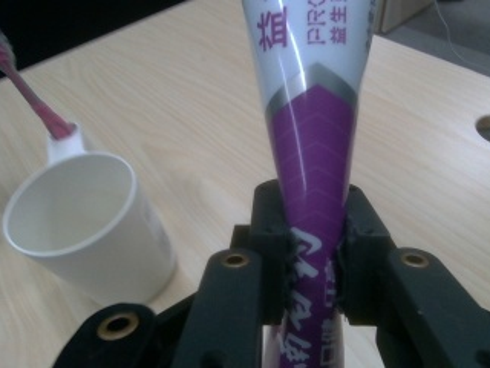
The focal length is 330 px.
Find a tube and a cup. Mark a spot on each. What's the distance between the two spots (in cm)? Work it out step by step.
Tube: at (308, 34), depth ≈ 7.1 cm
Cup: at (83, 224), depth ≈ 24.7 cm
Offset in the image plane ≈ 16.2 cm
Depth offset = 24.7 - 7.1 = 17.6 cm
Distance = √(offset in the image plane² + depth offset²) = √(16.2² + 17.6²) = 23.9 cm
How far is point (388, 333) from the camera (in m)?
0.071
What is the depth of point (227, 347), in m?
0.049
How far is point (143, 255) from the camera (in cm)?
21.7
